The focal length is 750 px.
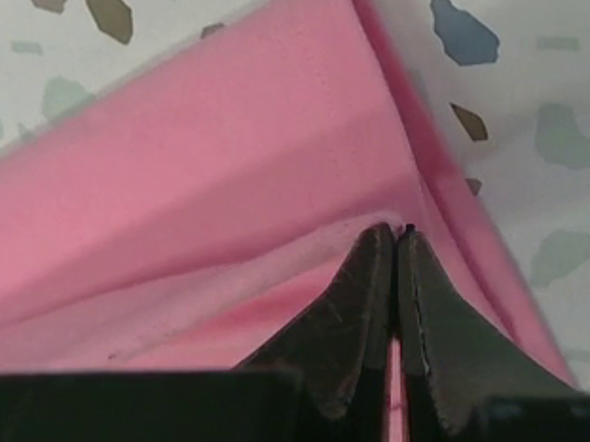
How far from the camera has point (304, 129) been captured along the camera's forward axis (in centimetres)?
20.6

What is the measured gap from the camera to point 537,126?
18.4cm

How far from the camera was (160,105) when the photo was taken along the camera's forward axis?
0.727ft

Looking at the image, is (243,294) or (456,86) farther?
(243,294)

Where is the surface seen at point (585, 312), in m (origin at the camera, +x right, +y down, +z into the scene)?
(0.078, 0.025, 0.196)

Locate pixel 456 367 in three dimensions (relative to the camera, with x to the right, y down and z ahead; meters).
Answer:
(0.017, 0.016, 0.080)

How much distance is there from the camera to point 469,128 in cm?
19.1

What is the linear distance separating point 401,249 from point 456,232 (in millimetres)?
73

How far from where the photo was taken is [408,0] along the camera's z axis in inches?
7.32

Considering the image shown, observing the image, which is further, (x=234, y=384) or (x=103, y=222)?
(x=103, y=222)

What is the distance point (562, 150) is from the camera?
18.4cm

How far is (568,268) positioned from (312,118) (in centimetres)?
8.0

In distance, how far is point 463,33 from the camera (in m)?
0.183

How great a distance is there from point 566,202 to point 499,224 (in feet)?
0.062

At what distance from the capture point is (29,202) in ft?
0.819

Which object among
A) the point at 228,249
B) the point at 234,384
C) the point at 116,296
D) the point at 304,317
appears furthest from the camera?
the point at 116,296

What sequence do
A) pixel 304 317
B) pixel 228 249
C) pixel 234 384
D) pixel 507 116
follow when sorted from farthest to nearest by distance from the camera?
pixel 228 249 → pixel 507 116 → pixel 304 317 → pixel 234 384

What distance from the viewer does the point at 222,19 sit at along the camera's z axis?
20.7 centimetres

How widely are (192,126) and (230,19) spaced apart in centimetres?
3.3

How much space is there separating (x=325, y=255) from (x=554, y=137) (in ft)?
0.235

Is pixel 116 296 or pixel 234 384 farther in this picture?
pixel 116 296

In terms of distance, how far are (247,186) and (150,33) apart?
0.052 metres

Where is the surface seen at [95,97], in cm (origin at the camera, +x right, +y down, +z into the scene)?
(-5.9, -3.7, 23.1)
